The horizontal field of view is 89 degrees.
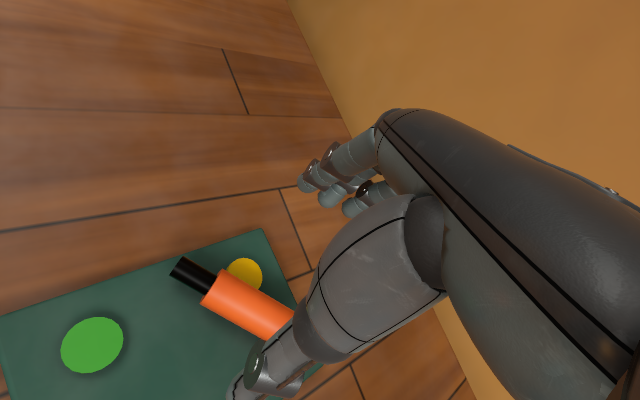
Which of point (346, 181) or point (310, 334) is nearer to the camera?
point (310, 334)

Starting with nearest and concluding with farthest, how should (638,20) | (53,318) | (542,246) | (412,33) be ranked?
1. (542,246)
2. (53,318)
3. (638,20)
4. (412,33)

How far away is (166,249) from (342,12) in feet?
2.093

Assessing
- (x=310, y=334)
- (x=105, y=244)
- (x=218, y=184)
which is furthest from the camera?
(x=218, y=184)

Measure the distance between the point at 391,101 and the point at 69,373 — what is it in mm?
605

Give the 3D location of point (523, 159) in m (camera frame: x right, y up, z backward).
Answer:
(0.051, 0.010, -0.082)

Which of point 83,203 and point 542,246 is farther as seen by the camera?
point 83,203

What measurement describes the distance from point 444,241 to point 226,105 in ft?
1.028

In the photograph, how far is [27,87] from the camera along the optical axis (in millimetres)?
239

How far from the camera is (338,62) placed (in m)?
0.716

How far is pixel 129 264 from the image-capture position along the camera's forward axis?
9.04 inches

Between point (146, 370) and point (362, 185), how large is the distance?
18.5 centimetres

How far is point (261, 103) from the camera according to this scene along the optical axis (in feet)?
1.234

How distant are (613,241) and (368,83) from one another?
0.661 m

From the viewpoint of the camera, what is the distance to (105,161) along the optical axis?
249 millimetres

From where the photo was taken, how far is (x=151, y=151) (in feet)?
0.899

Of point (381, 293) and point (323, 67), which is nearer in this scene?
point (381, 293)

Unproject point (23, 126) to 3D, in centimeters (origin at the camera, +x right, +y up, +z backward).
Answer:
(-20.6, 5.1, -22.7)

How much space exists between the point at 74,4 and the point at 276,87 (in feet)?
0.664

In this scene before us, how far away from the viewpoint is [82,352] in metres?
0.186

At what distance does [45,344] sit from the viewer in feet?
0.597

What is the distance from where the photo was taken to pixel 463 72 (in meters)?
0.532

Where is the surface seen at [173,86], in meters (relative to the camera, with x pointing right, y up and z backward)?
(-0.141, 0.109, -0.315)
